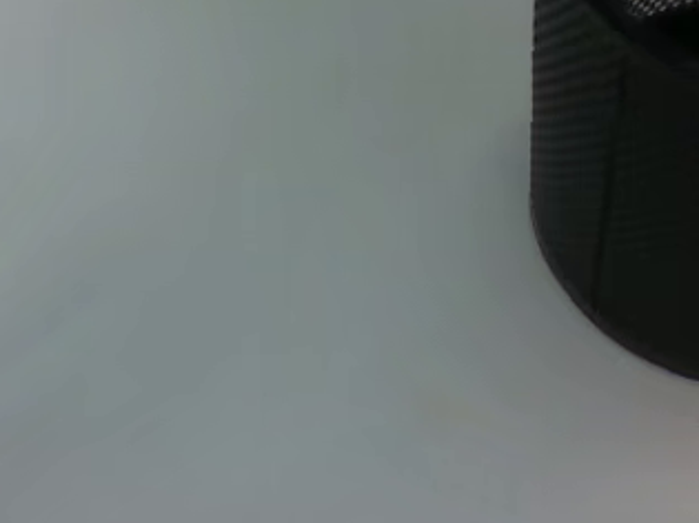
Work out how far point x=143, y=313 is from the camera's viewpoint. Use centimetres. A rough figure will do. Roughly 27 cm.
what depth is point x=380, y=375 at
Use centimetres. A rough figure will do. Depth: 26 cm.
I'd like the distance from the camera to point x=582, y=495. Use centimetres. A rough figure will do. 24 cm from the camera.
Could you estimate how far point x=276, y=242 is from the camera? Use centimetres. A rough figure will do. 27 cm.
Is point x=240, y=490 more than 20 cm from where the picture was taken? Yep
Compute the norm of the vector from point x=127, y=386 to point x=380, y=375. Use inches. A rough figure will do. ~2 in
